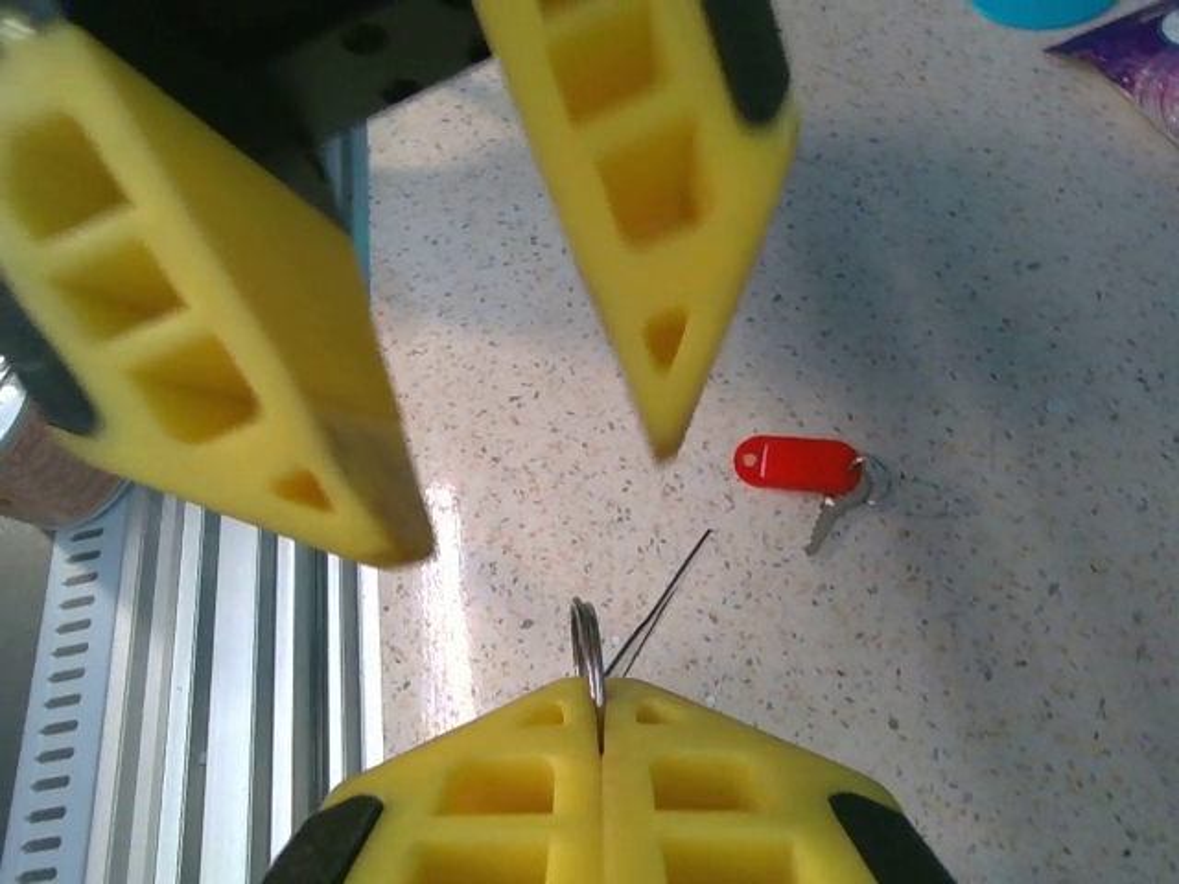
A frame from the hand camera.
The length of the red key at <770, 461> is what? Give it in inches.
1.9 inches
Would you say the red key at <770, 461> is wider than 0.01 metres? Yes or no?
Yes
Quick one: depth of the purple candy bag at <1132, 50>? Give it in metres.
0.309 metres
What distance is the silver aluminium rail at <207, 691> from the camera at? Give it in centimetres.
30.2 centimetres
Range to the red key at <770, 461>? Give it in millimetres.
285 millimetres
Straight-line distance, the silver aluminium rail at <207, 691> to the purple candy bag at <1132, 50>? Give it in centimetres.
48.1 centimetres
